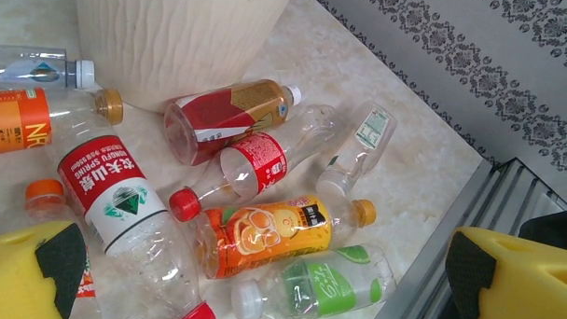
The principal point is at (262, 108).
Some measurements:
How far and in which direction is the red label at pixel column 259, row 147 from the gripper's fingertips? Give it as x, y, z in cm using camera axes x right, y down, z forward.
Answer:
(-0.4, 0.8, 30.3)
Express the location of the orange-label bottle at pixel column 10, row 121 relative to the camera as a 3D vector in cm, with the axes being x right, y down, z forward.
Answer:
(-22.5, 1.2, 32.4)
